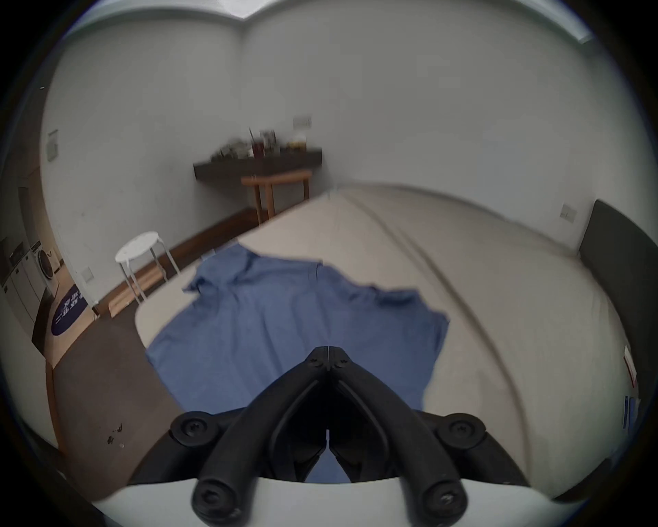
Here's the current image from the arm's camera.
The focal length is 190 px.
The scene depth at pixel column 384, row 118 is 105 cm.
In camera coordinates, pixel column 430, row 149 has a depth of 103 cm.
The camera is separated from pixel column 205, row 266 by 43 cm.
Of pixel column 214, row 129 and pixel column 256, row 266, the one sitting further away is pixel column 214, row 129.
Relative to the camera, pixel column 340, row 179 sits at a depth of 145 cm.
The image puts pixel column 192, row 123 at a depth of 109 cm.
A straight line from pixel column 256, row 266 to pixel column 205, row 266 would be 14 cm long.
